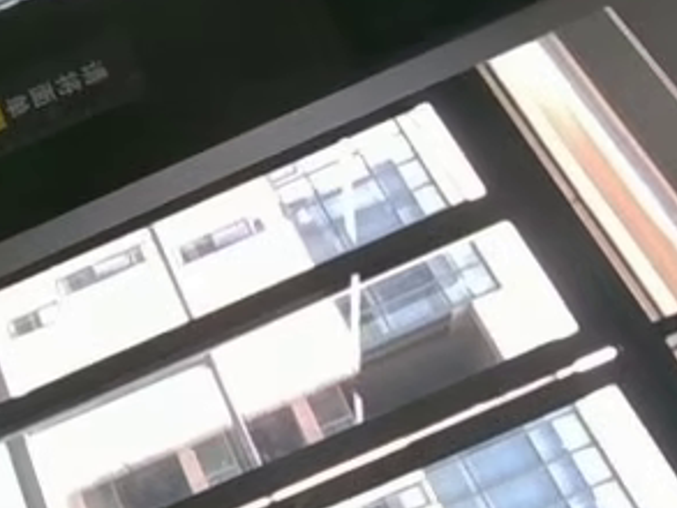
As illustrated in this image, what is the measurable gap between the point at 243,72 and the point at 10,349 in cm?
288.5

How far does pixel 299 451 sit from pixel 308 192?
2.809ft

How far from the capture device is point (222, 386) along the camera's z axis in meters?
3.08

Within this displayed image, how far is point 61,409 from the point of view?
3107 millimetres

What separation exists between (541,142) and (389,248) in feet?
1.81

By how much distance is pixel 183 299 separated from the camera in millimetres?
3210

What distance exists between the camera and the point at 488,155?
3.22 meters

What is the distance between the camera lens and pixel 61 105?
1.878 ft

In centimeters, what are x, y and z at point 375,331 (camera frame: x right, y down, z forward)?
(9.9, 23.9, 308.4)

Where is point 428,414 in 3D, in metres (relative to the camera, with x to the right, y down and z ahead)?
(0.246, 0.465, 2.927)

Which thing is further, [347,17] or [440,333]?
[440,333]

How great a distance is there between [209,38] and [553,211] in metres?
2.61

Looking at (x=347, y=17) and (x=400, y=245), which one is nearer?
(x=347, y=17)

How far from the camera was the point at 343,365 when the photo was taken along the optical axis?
10.032 feet

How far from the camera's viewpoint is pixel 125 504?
2991 mm

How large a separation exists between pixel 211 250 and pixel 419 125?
768 mm

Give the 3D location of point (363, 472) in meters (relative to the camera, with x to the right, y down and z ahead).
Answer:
(0.066, 0.630, 2.886)

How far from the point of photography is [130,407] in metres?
3.12

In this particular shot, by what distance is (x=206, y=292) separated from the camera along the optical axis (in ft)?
10.57

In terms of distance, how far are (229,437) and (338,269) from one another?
2.038 feet
